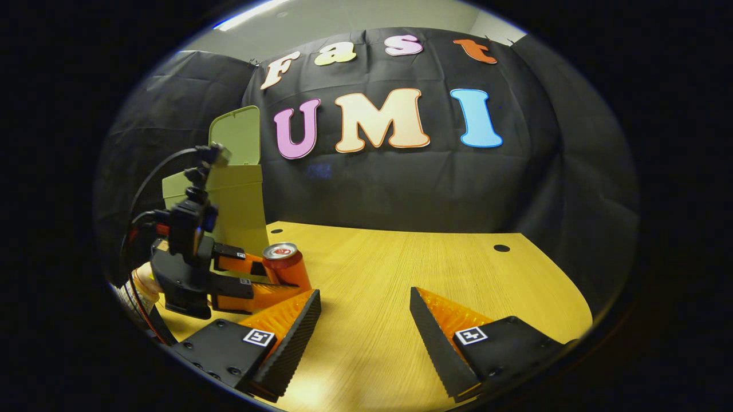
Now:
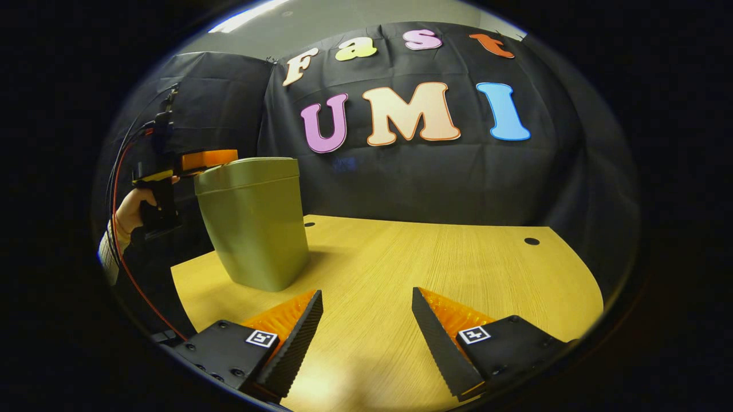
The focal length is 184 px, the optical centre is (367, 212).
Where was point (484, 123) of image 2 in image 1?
[455, 130]
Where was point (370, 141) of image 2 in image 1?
[338, 147]
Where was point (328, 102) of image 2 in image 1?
[301, 107]
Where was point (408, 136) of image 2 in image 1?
[376, 143]
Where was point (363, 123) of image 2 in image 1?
[333, 129]
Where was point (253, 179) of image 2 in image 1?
[215, 184]
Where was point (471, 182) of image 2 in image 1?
[438, 189]
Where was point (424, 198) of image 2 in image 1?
[390, 206]
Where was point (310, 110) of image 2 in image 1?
[283, 114]
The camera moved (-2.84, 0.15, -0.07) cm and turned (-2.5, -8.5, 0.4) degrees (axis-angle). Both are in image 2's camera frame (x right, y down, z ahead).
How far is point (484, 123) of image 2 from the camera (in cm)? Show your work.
In image 1: (455, 130)
Lens distortion: too large to triangulate
Depth by eye ≈ 49.8 cm
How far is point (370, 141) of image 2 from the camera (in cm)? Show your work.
In image 1: (338, 147)
Lens distortion: too large to triangulate
Depth by eye ≈ 71.9 cm
